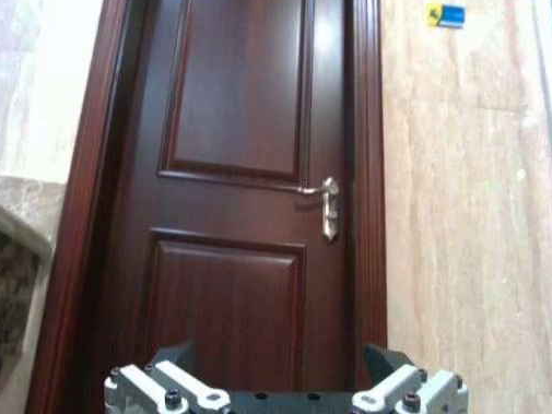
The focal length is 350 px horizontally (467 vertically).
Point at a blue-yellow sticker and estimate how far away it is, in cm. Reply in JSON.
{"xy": [443, 14], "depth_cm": 111.4}
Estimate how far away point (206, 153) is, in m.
1.068
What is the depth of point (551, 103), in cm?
103.7
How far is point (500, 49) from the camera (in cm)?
109.2
